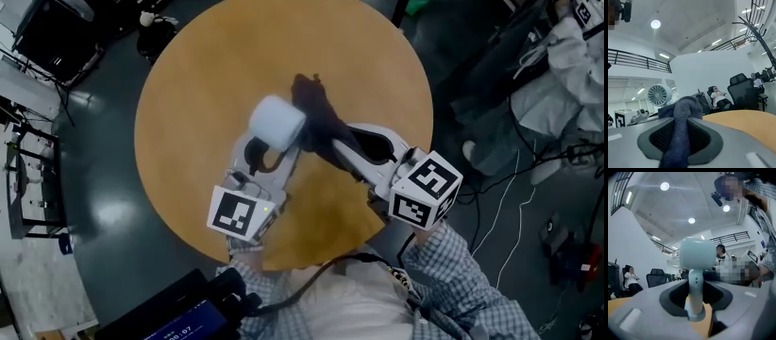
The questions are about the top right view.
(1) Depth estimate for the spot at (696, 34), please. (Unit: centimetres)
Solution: About 430.1 centimetres from the camera.
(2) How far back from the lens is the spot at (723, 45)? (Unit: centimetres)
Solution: It's 355.8 centimetres away.
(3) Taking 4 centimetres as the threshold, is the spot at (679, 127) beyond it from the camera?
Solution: yes
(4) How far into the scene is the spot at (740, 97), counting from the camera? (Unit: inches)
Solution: 39.4 inches, roughly.
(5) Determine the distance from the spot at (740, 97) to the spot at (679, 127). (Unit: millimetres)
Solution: Close to 1294 millimetres.
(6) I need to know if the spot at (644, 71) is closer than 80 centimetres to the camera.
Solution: no
